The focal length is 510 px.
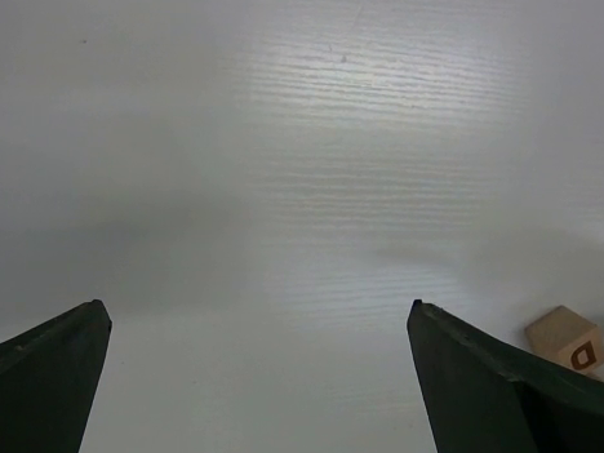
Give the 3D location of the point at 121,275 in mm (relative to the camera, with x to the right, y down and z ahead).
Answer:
(-90, 25, 248)

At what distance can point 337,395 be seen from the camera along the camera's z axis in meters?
0.30

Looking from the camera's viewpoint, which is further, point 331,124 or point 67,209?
point 331,124

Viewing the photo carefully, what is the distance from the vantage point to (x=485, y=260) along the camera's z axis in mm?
303

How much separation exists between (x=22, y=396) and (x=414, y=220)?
223 mm

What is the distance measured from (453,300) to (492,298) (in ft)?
0.09

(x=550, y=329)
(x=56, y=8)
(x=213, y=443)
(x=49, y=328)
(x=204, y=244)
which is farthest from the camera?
(x=550, y=329)

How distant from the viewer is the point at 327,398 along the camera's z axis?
30.2 cm

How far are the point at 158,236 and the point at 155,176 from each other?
0.03 m

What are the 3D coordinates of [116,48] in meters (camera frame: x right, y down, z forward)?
(-0.081, -0.078, 0.220)

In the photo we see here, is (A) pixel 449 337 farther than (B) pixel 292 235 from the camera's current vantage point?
No

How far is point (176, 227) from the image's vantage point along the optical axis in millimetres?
249

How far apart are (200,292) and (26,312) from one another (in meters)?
0.09

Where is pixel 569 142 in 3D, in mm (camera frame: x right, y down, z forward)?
(151, -47, 294)

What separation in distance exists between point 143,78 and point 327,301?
0.489 feet

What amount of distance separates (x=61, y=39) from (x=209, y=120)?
0.07 meters

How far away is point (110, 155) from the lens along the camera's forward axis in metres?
0.23

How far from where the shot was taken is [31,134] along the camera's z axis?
0.22 meters

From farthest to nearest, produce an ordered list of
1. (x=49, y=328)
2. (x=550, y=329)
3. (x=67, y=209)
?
1. (x=550, y=329)
2. (x=67, y=209)
3. (x=49, y=328)

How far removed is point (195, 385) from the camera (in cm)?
27.7

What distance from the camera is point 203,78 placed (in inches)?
9.17

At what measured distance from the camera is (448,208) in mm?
286
